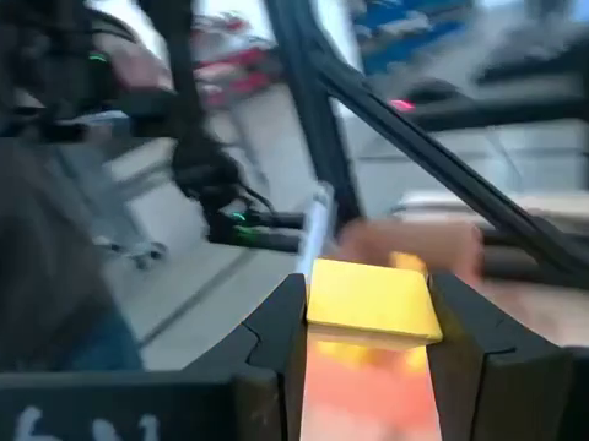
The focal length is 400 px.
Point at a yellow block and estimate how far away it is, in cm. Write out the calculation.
Location: (369, 304)
Opposite edges: (310, 297), (434, 312)
Size in the image = √((434 - 310)² + (312 - 297)²) = 125 px
Physical size ≈ 2.8 cm
Depth = focal length × physical size / size in the image = 400 × 2.8 / 125 = 9.0 cm
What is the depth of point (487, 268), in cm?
38.5
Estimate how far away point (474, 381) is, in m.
0.06
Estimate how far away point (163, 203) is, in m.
2.17
